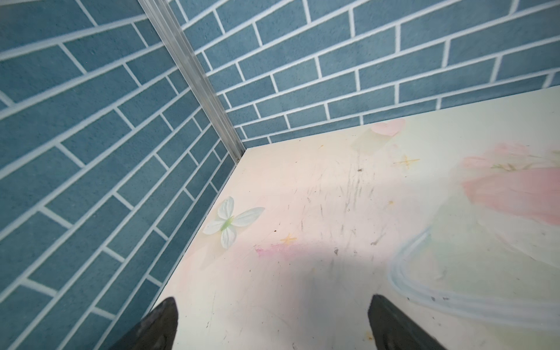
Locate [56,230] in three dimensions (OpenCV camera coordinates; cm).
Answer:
(-27.7, 5.1, 24.9)

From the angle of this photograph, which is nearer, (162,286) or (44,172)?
(44,172)

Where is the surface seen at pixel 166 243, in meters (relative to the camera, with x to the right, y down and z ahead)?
(-0.203, 0.099, 0.371)

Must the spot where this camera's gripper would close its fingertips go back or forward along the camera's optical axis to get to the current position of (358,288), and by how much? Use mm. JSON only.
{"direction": "forward", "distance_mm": 99}

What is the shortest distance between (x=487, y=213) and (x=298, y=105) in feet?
1.090

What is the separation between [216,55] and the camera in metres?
0.398

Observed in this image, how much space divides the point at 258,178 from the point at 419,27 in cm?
33.1

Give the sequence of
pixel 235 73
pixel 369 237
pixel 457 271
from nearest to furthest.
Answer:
1. pixel 457 271
2. pixel 369 237
3. pixel 235 73

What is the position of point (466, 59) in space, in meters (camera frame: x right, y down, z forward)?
(0.280, -0.175, 0.285)

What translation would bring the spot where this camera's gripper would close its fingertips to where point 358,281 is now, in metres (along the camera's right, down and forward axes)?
(0.086, 0.039, 0.104)

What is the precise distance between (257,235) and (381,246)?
0.164 meters

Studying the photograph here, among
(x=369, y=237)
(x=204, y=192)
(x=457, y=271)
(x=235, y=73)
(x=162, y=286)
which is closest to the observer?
(x=457, y=271)

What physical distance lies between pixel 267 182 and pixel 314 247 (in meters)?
0.168

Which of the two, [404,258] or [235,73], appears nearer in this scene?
[404,258]

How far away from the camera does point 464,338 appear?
14.6cm

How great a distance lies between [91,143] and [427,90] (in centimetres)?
52.9

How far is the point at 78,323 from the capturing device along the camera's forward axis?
261 mm

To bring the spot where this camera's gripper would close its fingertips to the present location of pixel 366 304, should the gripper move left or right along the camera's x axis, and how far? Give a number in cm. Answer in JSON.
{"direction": "right", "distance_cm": 8.7}

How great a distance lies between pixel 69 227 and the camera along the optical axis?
260mm

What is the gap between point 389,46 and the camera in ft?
0.996

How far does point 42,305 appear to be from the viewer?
0.769ft

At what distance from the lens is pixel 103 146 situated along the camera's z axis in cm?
29.7

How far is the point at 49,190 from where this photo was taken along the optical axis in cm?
24.6

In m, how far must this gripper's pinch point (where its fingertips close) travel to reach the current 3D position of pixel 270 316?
0.140

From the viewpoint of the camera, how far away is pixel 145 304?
1.087ft

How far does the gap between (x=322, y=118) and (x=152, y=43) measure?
0.352 metres

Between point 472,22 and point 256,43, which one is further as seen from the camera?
point 256,43
